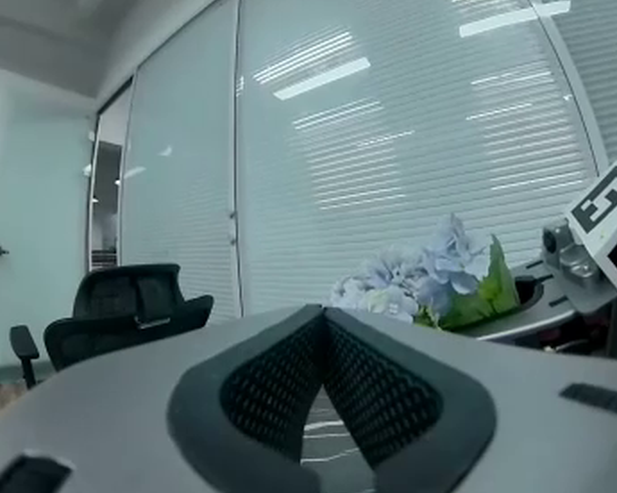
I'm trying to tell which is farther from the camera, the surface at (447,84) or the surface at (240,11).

Looks like the surface at (240,11).

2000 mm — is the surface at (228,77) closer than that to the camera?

Yes

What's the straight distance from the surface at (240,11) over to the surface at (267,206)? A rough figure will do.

1001 mm

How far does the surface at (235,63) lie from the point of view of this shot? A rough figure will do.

968 mm.

